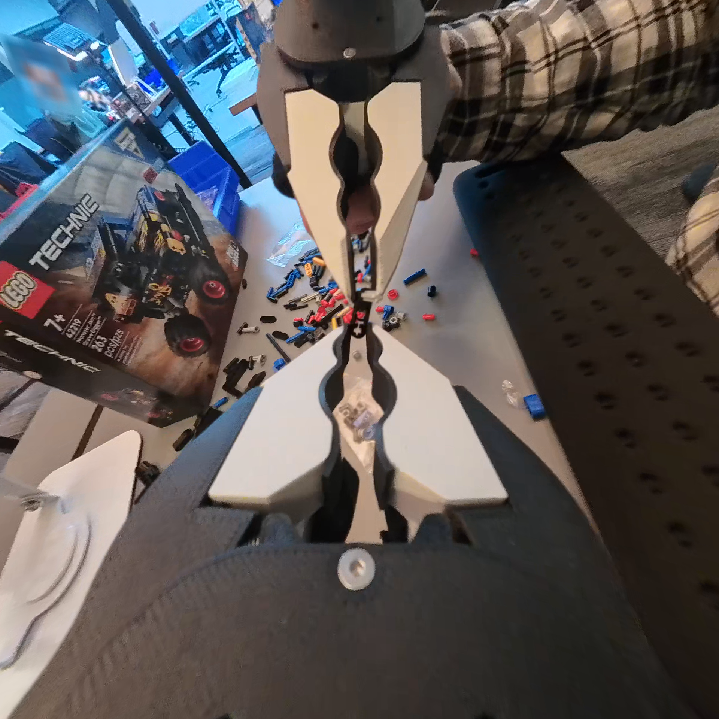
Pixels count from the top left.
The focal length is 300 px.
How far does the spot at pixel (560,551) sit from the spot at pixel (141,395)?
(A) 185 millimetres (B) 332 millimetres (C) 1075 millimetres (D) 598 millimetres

B

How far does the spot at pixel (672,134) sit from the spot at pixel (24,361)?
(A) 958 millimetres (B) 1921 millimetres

B

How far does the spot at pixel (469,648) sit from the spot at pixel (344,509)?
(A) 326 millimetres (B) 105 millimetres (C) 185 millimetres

C

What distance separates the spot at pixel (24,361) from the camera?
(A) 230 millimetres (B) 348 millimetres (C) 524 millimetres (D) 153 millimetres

A

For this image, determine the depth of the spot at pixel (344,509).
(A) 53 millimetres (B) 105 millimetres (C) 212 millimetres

C

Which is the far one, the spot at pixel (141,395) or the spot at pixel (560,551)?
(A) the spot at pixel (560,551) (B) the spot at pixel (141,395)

B

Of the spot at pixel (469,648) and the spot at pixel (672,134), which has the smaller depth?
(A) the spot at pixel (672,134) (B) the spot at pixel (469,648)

B

